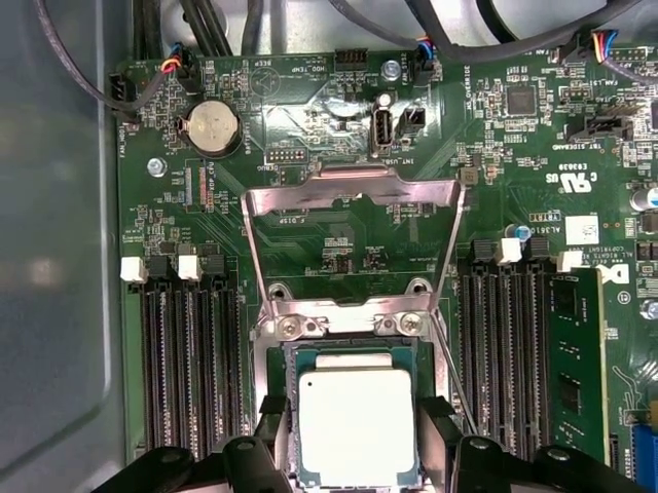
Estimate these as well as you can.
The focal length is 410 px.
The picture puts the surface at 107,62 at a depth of 15.8 cm.
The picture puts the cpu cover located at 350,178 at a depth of 15.5 cm.
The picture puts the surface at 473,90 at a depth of 16.2 cm.
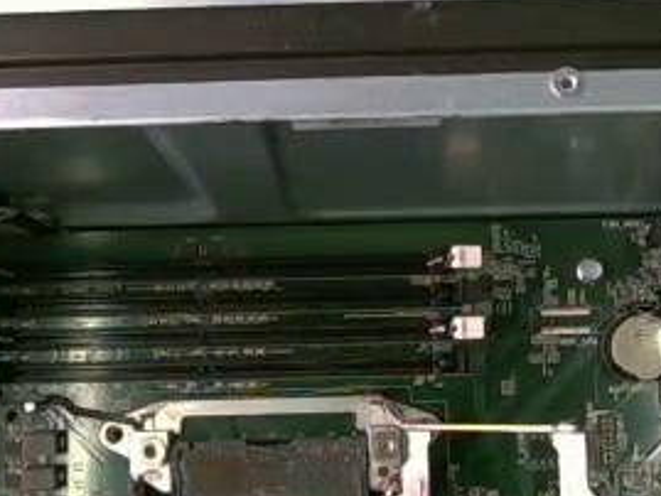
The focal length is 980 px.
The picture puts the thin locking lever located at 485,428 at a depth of 28.9 cm.
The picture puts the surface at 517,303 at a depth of 29.7 cm.
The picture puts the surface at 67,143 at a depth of 21.1 cm.
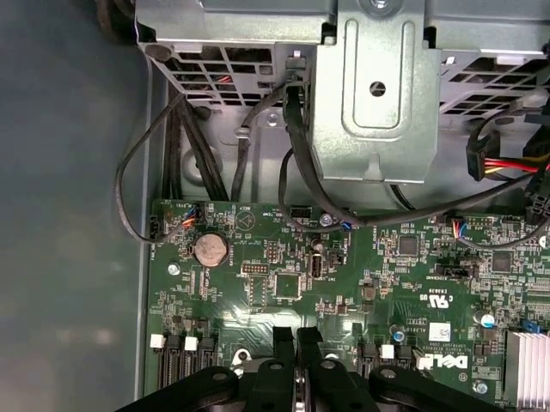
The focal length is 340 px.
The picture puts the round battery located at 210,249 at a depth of 20.8 cm.
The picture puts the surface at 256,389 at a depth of 9.4 cm.
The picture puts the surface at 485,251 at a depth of 20.9 cm.
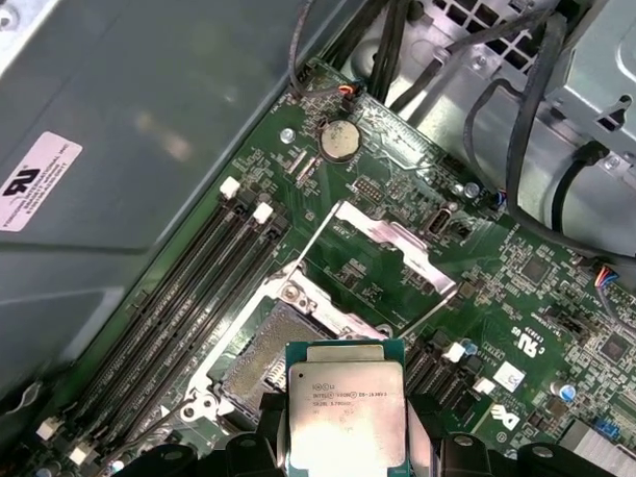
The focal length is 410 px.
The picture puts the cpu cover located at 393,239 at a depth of 21.4 cm.
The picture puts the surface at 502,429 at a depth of 20.9 cm.
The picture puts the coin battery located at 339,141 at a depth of 21.2 cm.
